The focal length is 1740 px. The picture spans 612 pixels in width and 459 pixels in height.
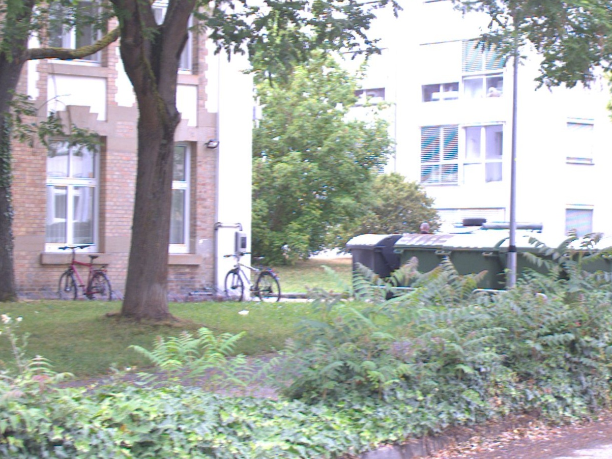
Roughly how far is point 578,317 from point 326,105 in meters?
37.8

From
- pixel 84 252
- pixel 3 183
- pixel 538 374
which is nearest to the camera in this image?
pixel 538 374

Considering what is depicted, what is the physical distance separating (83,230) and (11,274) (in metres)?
7.55

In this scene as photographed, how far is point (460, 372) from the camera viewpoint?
460 inches

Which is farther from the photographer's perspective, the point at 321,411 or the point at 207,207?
the point at 207,207

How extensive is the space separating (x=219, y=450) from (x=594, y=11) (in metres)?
6.31

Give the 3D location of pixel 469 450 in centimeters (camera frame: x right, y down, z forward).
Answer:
(104, 139, 1107)

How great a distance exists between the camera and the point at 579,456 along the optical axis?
453 inches

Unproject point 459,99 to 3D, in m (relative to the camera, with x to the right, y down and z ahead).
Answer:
(5.73, -4.79, 64.88)

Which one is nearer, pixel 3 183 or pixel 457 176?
pixel 3 183

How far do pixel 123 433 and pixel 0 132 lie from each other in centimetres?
1902

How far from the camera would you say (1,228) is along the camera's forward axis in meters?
26.6

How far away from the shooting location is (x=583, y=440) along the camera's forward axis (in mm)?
12389

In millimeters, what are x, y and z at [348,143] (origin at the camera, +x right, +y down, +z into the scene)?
(1235, -2497, 51088)

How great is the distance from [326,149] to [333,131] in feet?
2.42

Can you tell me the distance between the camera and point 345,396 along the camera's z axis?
1076 cm

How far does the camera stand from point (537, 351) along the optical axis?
42.2ft

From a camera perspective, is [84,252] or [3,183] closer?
[3,183]

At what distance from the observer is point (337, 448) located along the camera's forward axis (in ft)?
31.5

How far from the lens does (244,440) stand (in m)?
8.95

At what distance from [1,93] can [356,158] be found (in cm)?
2540

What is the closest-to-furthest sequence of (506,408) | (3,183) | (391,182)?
(506,408) < (3,183) < (391,182)

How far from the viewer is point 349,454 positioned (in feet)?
31.3
